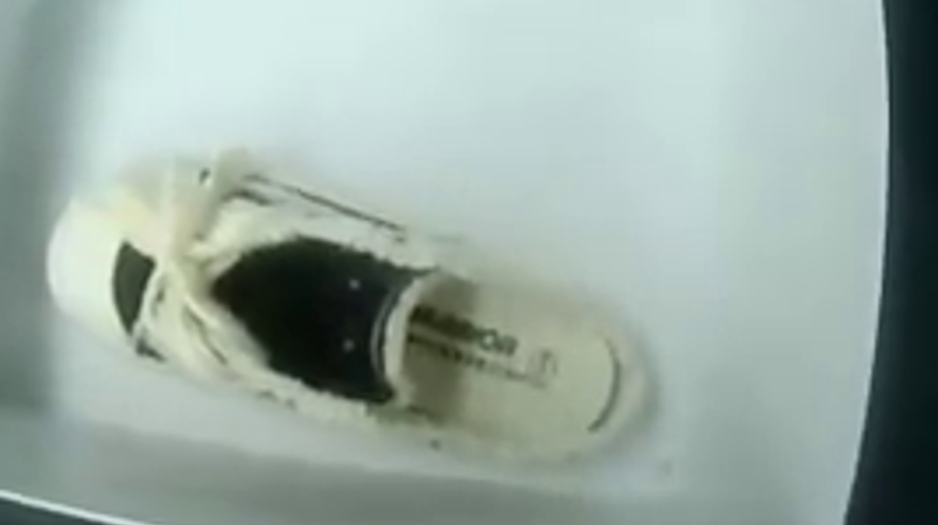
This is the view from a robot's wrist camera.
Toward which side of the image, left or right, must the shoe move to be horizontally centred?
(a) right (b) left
(a)

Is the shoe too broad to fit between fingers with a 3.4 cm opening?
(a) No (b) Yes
(b)

